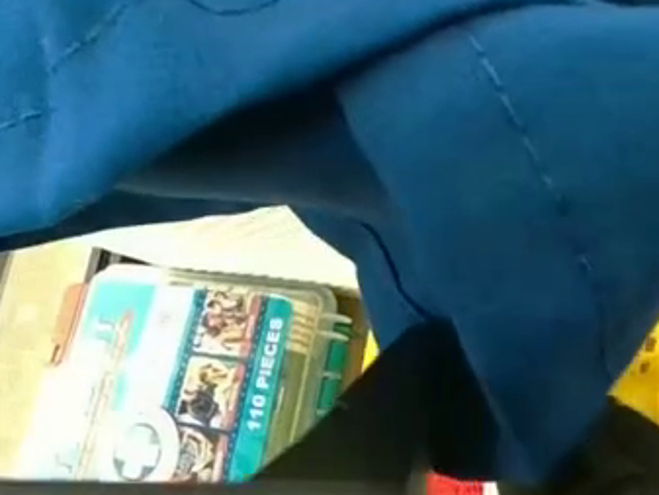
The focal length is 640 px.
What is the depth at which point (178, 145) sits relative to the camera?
73 millimetres

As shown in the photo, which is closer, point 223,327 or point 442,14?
point 442,14

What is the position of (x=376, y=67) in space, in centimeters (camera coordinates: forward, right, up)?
(6.4, 0.5, 1.8)

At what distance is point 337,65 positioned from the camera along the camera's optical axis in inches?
2.53

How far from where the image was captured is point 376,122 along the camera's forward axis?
6.5 centimetres

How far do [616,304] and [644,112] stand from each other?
20mm

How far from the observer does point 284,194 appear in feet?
0.258

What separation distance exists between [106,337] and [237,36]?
9.01 inches

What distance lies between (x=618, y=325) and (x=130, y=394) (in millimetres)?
228

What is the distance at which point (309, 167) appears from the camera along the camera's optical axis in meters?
0.075

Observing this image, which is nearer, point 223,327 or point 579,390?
point 579,390

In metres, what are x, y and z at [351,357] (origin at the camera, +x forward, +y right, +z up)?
(0.253, 0.009, -0.043)

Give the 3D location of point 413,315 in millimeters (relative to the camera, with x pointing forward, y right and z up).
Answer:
(100, 13, -11)

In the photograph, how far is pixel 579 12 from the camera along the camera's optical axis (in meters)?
0.060

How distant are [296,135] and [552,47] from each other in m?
0.029

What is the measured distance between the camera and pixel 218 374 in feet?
0.814

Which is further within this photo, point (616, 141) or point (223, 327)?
point (223, 327)

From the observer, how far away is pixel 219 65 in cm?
6.8

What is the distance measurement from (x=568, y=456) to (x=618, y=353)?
0.013 meters

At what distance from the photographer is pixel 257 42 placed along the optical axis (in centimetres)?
6.7

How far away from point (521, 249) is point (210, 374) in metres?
0.202
